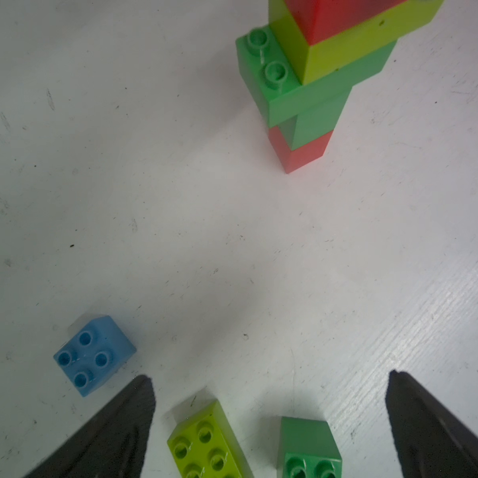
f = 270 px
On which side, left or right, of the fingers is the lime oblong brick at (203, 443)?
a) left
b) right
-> a)
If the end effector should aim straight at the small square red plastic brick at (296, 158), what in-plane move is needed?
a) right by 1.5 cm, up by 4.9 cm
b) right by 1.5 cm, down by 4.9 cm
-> a)
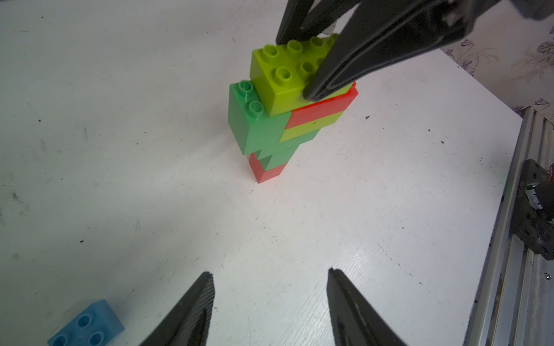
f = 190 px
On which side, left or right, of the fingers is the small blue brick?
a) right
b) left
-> b)
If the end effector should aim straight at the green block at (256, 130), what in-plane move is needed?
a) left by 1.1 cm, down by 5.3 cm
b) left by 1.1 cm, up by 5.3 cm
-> b)
